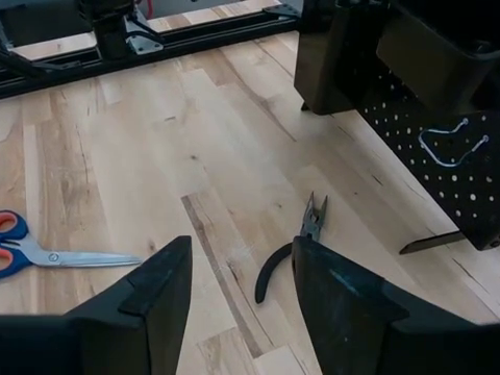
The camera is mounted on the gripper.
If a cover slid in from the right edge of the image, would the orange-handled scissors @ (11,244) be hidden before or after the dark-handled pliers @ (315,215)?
After
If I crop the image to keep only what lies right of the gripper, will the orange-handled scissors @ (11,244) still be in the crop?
No
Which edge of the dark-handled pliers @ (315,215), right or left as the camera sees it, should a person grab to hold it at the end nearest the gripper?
Left
